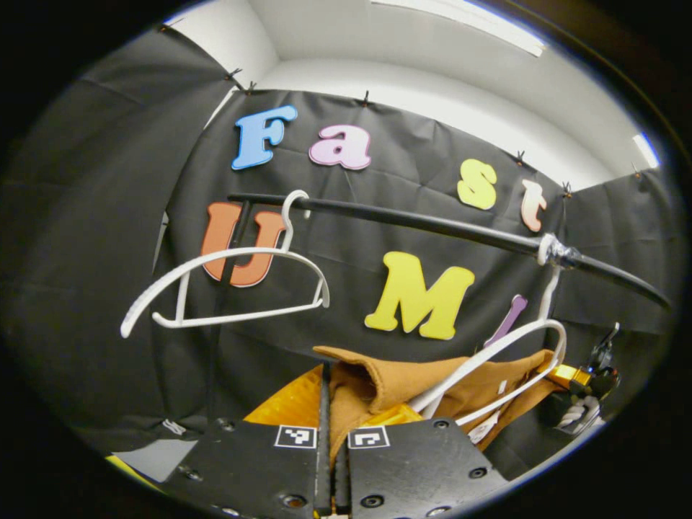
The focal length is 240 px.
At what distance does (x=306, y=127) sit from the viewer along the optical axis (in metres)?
0.71

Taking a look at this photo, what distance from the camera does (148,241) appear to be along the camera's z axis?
0.55m

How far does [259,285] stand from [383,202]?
1.640 feet

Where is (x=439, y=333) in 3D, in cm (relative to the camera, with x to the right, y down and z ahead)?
(31.9, 28.2, 70.1)

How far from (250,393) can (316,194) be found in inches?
33.06

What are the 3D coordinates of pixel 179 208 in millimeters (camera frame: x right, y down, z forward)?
(-586, -209, 641)

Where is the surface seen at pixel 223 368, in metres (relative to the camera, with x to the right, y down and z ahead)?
(-0.441, 0.452, 0.666)

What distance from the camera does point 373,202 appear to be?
716mm

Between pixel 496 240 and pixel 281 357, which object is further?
pixel 281 357

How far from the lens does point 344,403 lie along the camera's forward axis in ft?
0.30

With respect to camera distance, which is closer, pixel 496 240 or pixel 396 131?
pixel 496 240

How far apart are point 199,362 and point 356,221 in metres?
0.84

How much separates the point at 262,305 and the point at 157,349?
1.733 feet

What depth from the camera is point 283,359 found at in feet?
2.22

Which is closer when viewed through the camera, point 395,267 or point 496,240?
point 496,240

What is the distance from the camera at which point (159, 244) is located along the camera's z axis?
2.079 ft

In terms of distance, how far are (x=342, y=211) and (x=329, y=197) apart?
49.4 centimetres

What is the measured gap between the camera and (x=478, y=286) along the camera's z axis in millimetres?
720

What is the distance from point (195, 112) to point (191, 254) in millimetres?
615

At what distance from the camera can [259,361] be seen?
0.67 m

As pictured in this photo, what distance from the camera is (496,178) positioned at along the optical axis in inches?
29.61
